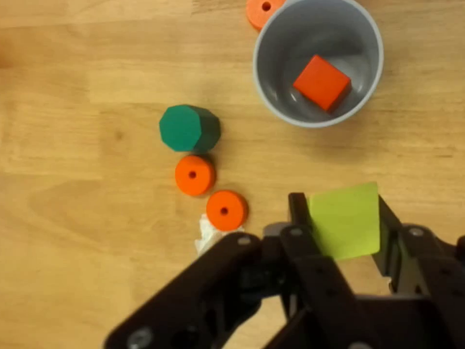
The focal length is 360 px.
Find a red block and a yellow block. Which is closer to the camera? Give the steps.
Red block: at (321, 83), depth ≈ 25.6 cm
Yellow block: at (348, 222), depth ≈ 14.1 cm
Depths: 14.1 < 25.6
Answer: yellow block
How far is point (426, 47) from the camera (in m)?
0.268
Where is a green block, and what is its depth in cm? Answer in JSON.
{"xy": [183, 128], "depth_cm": 28.4}
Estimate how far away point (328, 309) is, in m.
0.082
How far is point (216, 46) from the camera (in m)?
0.312
